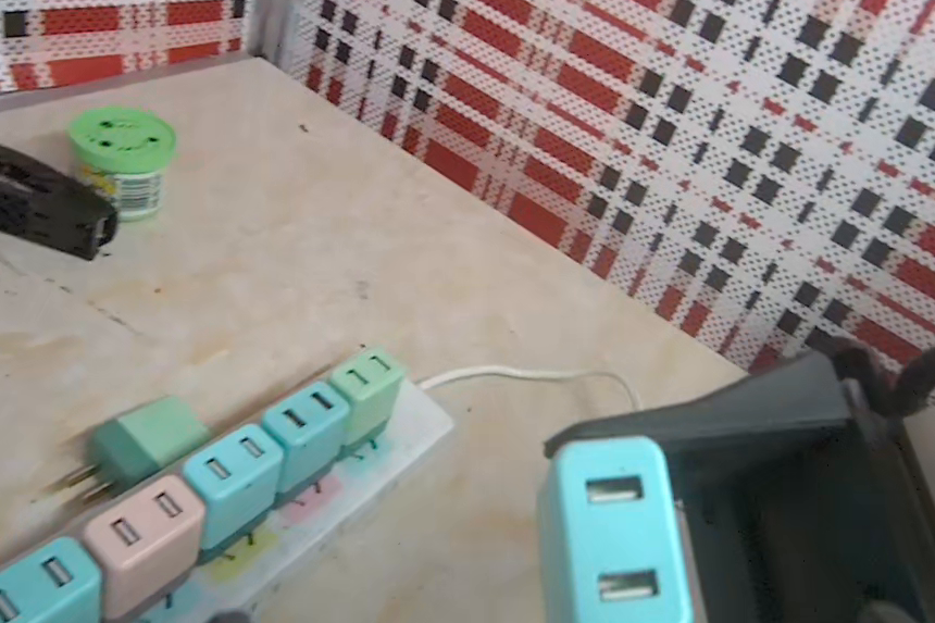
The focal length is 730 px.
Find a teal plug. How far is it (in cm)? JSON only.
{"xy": [231, 471], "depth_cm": 32.4}
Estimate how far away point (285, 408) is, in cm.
36.0
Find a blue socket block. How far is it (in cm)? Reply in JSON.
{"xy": [615, 584], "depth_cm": 15.1}
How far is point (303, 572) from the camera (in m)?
0.380
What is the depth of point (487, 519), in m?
0.447
